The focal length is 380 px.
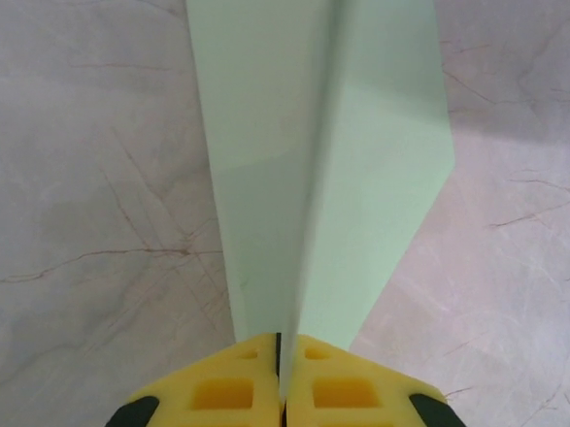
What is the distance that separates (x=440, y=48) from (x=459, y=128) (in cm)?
3.1

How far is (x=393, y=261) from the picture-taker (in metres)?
0.135

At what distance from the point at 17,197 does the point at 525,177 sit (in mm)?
181

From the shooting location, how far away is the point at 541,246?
164mm

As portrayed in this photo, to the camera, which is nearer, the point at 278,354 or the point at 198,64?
the point at 278,354

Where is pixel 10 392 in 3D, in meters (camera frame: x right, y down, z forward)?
(-0.066, 0.043, 0.090)

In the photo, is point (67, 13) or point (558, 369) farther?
point (558, 369)

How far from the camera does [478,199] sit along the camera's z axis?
150 mm

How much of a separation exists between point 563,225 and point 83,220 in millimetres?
191

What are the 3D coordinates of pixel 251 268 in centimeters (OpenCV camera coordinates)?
(-1.0, 1.7, 11.6)

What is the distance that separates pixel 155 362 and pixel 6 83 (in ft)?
0.263

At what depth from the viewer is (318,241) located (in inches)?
4.97

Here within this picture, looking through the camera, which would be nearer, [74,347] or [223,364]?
[223,364]

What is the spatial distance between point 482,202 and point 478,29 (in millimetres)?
69

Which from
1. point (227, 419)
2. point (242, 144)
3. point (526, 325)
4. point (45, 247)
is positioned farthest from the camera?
point (526, 325)

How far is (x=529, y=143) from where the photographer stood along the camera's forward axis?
16.3 centimetres

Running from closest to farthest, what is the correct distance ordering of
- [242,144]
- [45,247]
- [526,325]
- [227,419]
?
[227,419] < [45,247] < [242,144] < [526,325]

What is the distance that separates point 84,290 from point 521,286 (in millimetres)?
163

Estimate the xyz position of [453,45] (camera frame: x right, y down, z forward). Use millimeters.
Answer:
(65, -65, 147)

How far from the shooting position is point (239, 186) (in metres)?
0.115

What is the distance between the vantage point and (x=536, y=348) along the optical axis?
0.162 m

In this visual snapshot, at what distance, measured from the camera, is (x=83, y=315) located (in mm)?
96

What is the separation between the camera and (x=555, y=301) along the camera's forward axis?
167 millimetres
